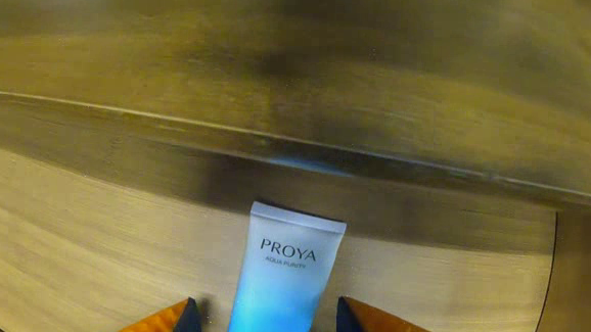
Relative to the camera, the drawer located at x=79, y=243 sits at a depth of 16.1 cm.
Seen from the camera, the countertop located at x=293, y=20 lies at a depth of 7.5 cm.
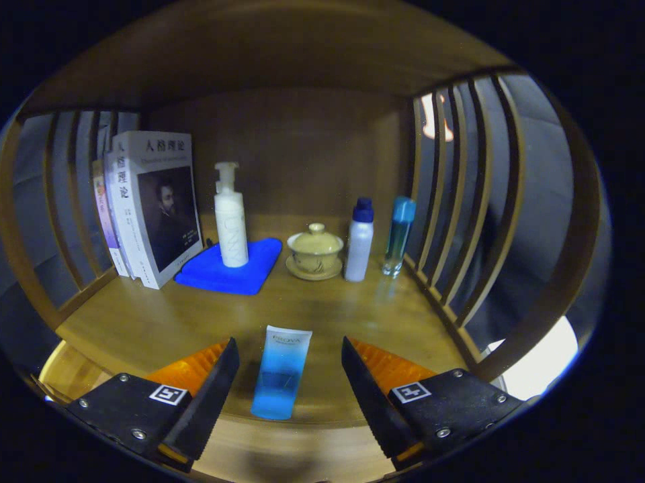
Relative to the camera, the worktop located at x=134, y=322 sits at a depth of 17.7 cm.
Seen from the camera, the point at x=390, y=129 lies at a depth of 33.4 cm.
